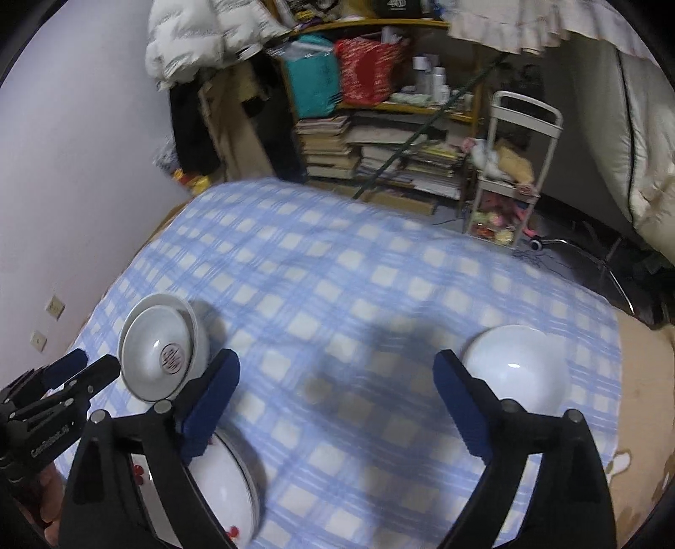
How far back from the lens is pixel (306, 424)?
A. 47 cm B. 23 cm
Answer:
B
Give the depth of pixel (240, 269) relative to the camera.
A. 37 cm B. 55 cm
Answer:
A
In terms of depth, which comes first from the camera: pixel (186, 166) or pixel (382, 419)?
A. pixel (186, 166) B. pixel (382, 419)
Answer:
B
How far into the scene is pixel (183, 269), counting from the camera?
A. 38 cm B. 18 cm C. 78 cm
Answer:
A
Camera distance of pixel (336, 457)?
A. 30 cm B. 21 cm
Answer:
B
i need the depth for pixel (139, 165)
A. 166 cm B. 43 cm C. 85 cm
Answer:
C
